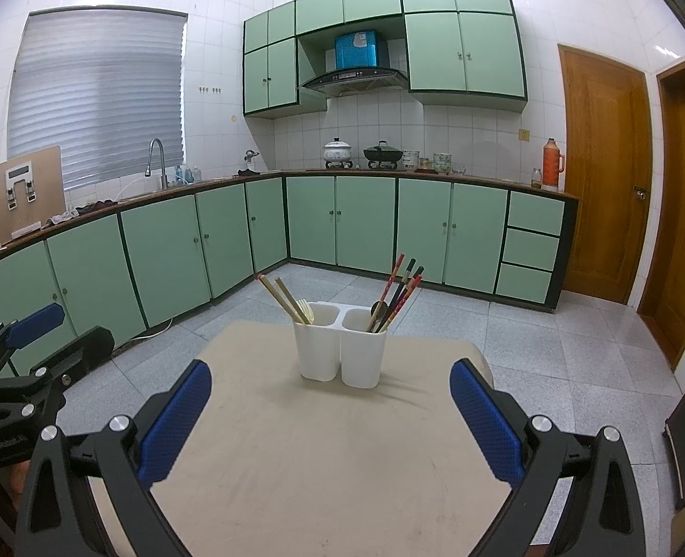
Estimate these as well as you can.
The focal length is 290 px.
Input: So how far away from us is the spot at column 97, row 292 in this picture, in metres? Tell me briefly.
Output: Roughly 1.09m.
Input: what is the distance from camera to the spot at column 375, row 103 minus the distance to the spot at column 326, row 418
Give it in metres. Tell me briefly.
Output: The spot at column 375, row 103 sits 1.75m further back.
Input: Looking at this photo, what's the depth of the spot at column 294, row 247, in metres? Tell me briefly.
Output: I'd say 2.45m.
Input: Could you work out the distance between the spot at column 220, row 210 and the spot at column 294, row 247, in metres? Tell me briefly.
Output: Close to 0.83m.
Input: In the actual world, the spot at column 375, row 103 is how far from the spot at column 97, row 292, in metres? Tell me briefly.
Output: roughly 2.44m
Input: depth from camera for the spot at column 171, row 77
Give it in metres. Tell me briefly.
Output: Its depth is about 1.57m.
